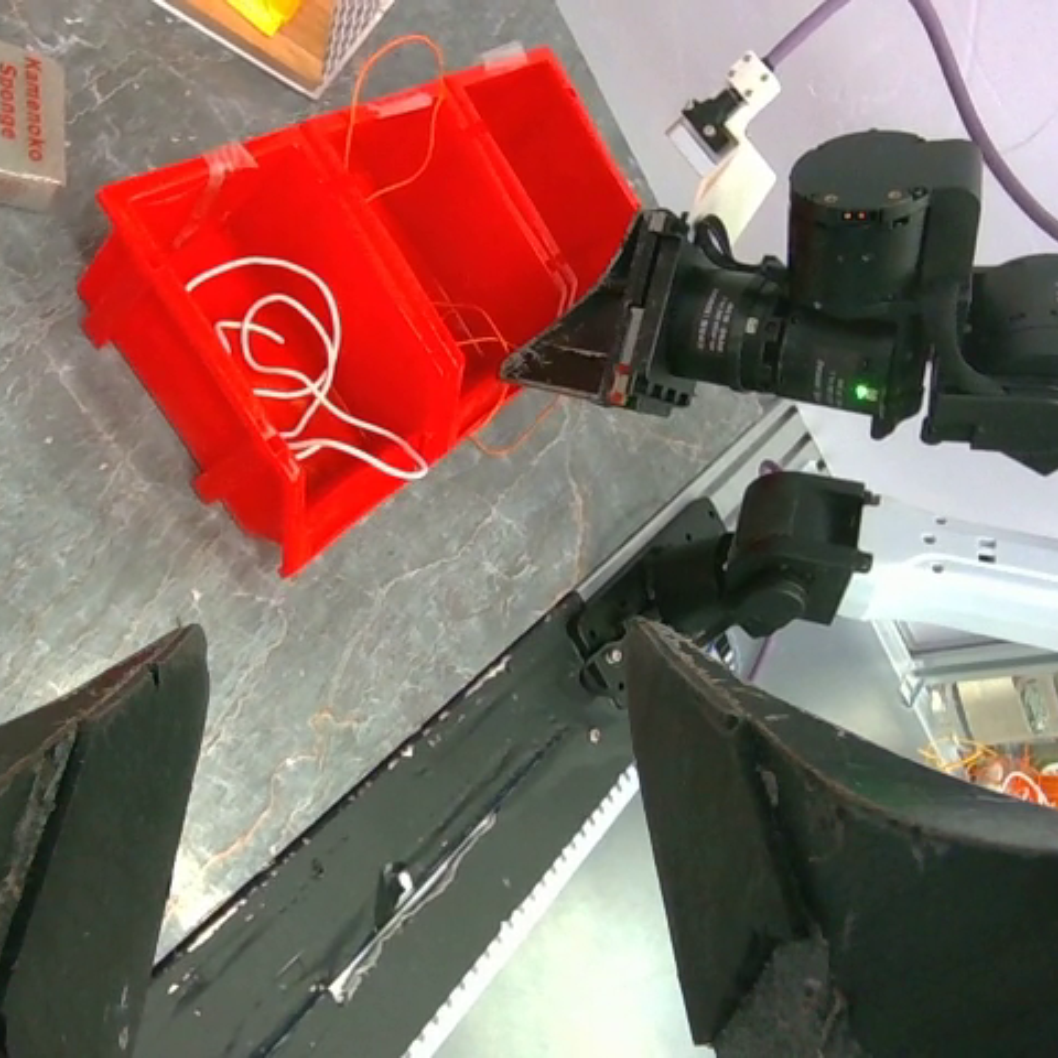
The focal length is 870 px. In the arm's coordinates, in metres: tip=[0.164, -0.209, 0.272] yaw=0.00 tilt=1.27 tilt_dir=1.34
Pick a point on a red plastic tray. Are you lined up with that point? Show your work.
Red plastic tray: pixel (459, 258)
Where the gripper would land if lowered straight down: (40, 748)
Offset right in the image ≈ 0.200 m
Offset up in the image ≈ 0.300 m
Image right, in the arm's axes = (cos(yaw), sin(yaw)) = (cos(0.00), sin(0.00)) = (1.000, 0.000)
Image up, in the arm's axes = (-sin(yaw), cos(yaw)) = (0.000, 1.000)
Move = offset right × image right + offset up × image up = 0.200 × (1.000, 0.000) + 0.300 × (0.000, 1.000) = (0.200, 0.300) m
Target = tip + move = (0.164, -0.209) + (0.200, 0.300) = (0.364, 0.091) m
Distance to move = √(0.200² + 0.300²) = 0.361 m
Lined up (within 0.02 m)? 0.361 ≥ 0.02, so no
